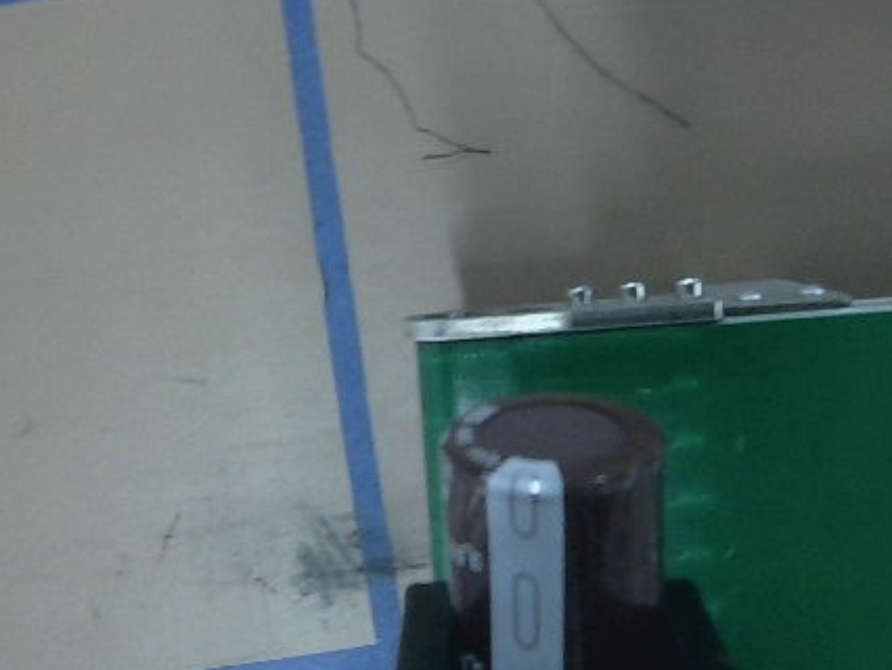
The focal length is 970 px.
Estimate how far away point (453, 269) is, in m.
0.321
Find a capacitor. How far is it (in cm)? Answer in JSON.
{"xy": [585, 453], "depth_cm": 13.2}
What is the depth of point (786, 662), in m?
0.254
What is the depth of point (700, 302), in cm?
24.7
